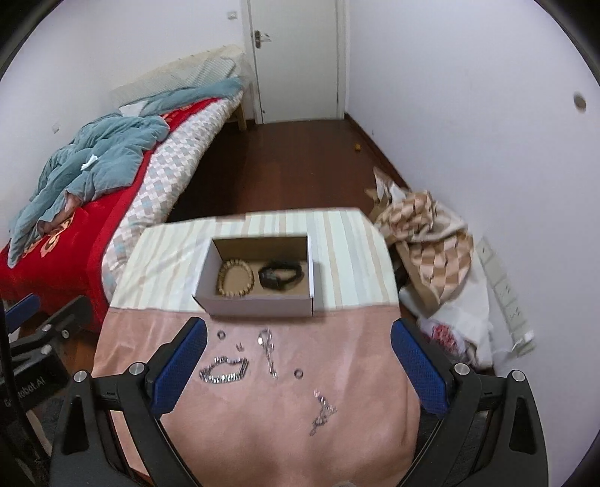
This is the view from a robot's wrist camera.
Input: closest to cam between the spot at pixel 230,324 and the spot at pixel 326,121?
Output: The spot at pixel 230,324.
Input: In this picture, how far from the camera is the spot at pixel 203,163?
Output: Roughly 1.6 m.
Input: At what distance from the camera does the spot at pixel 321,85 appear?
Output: Roughly 1.8 m.
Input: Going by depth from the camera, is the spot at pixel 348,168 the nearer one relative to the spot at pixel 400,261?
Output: No.
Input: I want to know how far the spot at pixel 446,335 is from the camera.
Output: Roughly 0.6 m.
